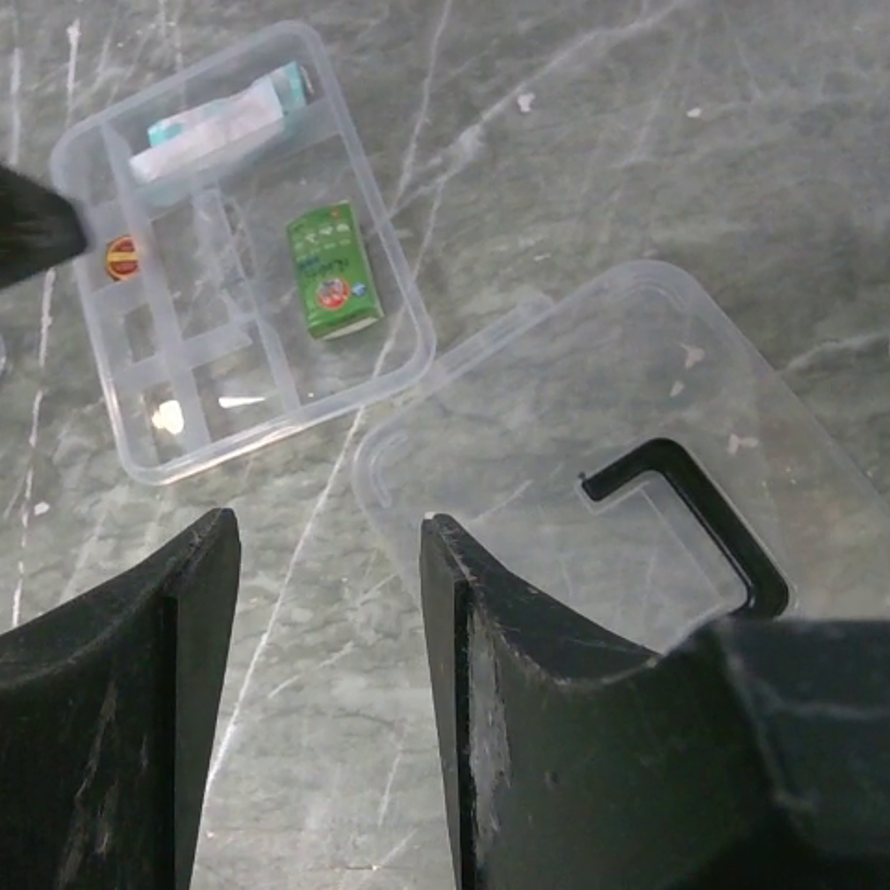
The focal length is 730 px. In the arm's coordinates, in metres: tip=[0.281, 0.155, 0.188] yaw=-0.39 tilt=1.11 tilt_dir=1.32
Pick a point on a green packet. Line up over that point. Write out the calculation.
Green packet: pixel (336, 286)
Where the gripper would land: (463, 561)
Gap right in the picture ~ -0.049 m
Gap up in the picture ~ 0.122 m
Picture right, in the arm's axes = (cos(yaw), sin(yaw)) = (cos(-0.39), sin(-0.39)) = (0.925, -0.380)
Picture up, in the arm's axes = (-sin(yaw), cos(yaw)) = (0.380, 0.925)
Move = gap right * picture right + gap up * picture up = -0.049 * (0.925, -0.380) + 0.122 * (0.380, 0.925) = (0.001, 0.131) m
Goal = tip + move = (0.281, 0.155) + (0.001, 0.131) = (0.282, 0.286) m
Distance to move = sqrt(0.001**2 + 0.131**2) = 0.131 m
Lined up before moving (within 0.02 m)? 0.131 >= 0.02, so no
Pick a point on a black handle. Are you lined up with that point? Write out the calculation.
Black handle: pixel (662, 455)
Where the gripper would land: (463, 561)
Gap right in the picture ~ 0.083 m
Gap up in the picture ~ 0.038 m
Picture right, in the arm's axes = (cos(yaw), sin(yaw)) = (cos(-0.39), sin(-0.39)) = (0.925, -0.380)
Picture up, in the arm's axes = (-sin(yaw), cos(yaw)) = (0.380, 0.925)
Move = gap right * picture right + gap up * picture up = 0.083 * (0.925, -0.380) + 0.038 * (0.380, 0.925) = (0.091, 0.004) m
Goal = tip + move = (0.281, 0.155) + (0.091, 0.004) = (0.372, 0.159) m
Distance to move = sqrt(0.091**2 + 0.004**2) = 0.091 m
Lined up (within 0.02 m)? 0.091 >= 0.02, so no
